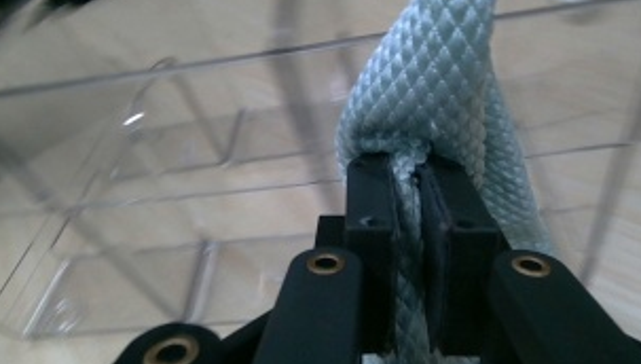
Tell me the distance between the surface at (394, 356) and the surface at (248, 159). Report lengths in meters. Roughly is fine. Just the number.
0.20
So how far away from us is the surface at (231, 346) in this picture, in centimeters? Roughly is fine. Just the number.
7
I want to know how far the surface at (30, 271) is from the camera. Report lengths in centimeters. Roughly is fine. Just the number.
25
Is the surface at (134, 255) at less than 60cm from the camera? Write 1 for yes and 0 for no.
1
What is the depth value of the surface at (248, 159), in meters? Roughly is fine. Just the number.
0.27
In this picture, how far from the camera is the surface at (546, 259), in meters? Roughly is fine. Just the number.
0.07
